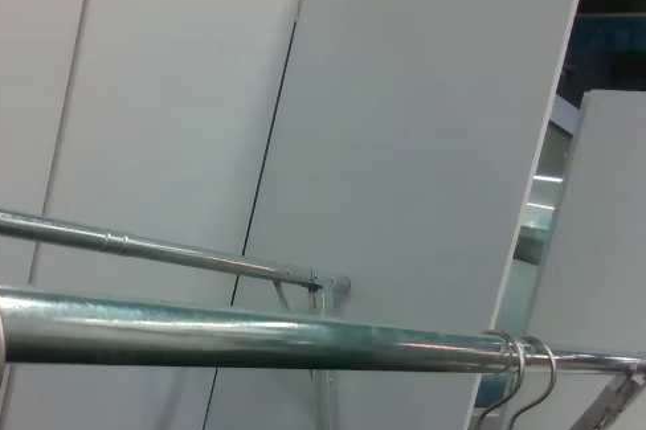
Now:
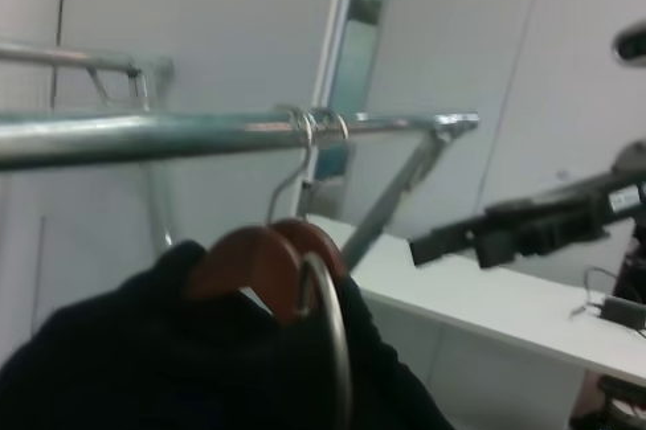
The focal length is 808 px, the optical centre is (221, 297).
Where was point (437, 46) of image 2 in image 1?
[604, 289]
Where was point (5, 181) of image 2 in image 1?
[179, 377]
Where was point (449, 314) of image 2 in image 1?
out of view
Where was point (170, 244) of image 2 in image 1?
out of view
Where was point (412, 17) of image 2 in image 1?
[577, 259]
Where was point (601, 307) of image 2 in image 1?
out of view
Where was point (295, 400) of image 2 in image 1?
out of view
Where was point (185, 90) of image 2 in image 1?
[360, 308]
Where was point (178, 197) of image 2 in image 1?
[343, 410]
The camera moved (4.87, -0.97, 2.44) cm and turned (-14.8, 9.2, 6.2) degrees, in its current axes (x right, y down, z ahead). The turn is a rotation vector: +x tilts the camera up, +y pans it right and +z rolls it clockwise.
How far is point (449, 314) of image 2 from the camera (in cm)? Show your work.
In image 1: out of view, so can't triangulate
Depth by eye ≈ 176.3 cm
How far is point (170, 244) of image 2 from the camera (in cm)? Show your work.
In image 1: out of view, so can't triangulate
Depth by eye ≈ 110.5 cm
